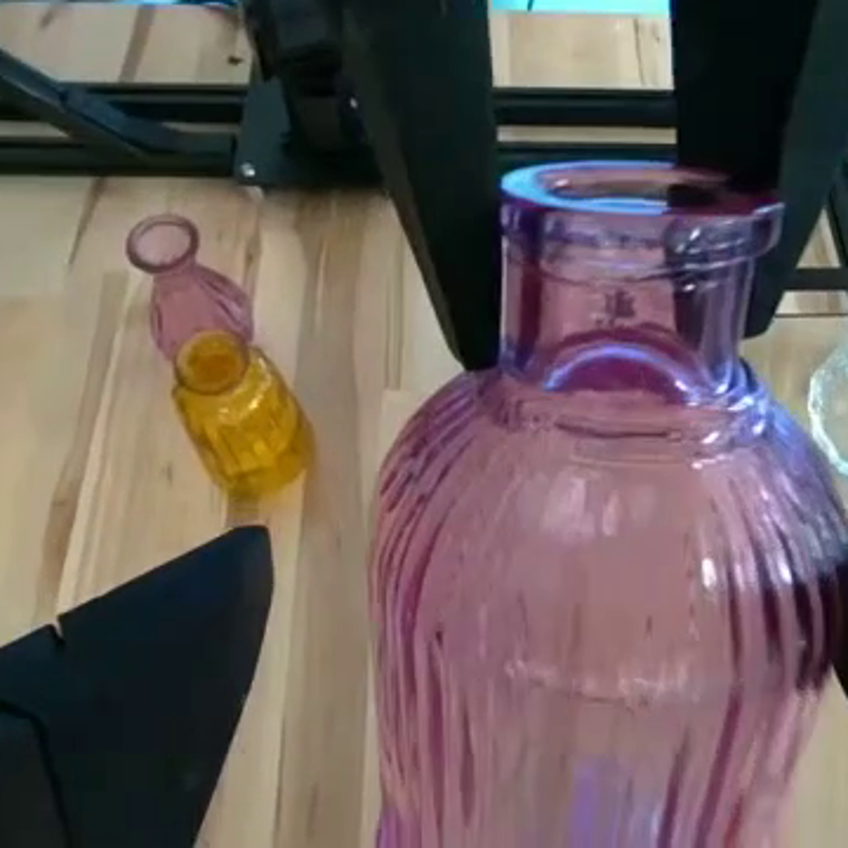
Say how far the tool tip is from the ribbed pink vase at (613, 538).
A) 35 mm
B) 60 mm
A

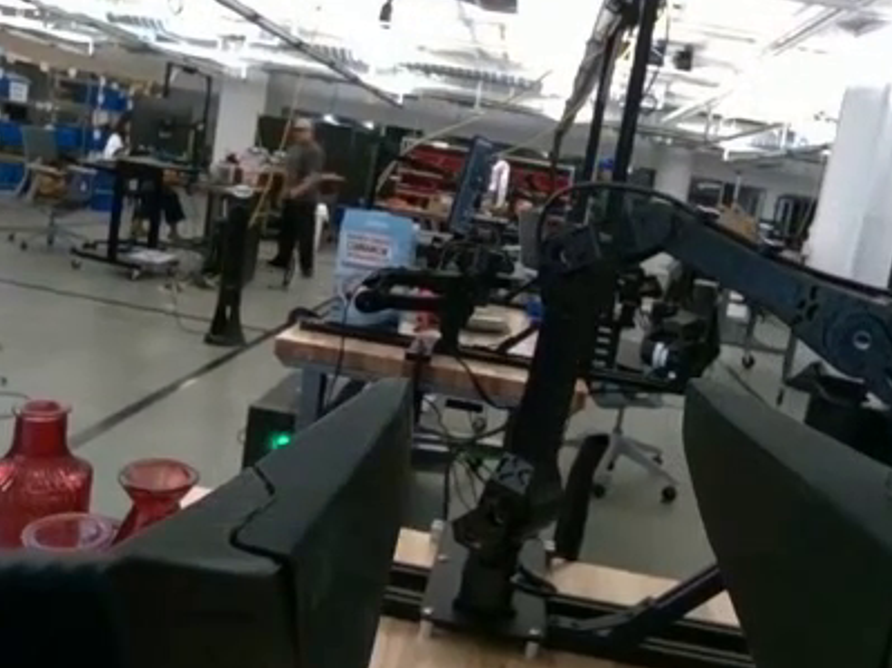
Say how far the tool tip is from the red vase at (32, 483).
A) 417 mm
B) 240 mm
A

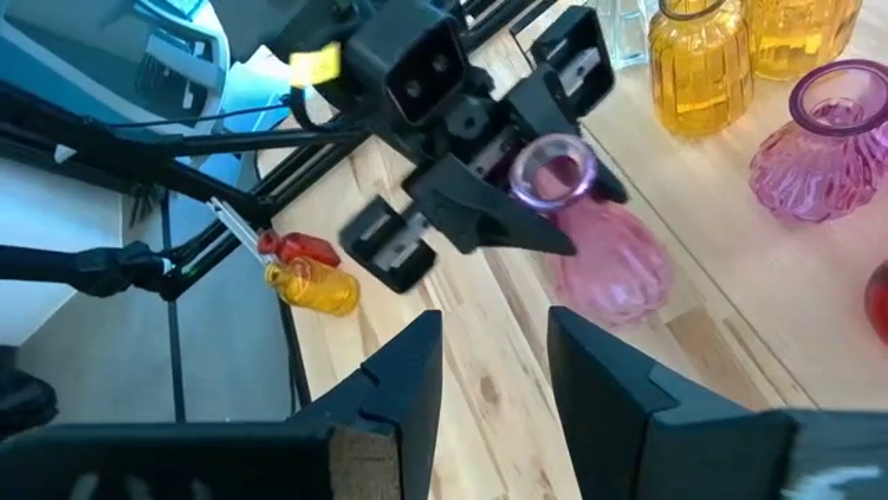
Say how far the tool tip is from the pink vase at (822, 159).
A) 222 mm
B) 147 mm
A

